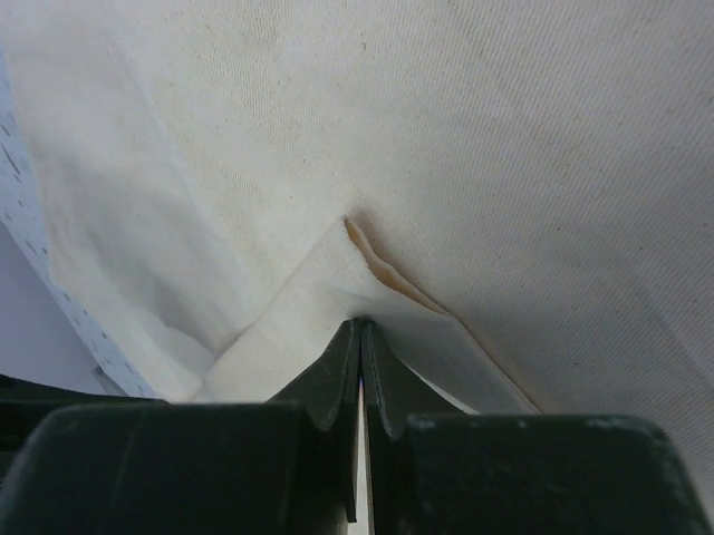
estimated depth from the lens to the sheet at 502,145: 8 centimeters
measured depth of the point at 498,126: 8 centimeters
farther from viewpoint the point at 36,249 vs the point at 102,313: the point at 36,249
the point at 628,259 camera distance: 8 centimeters
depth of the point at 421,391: 9 centimeters
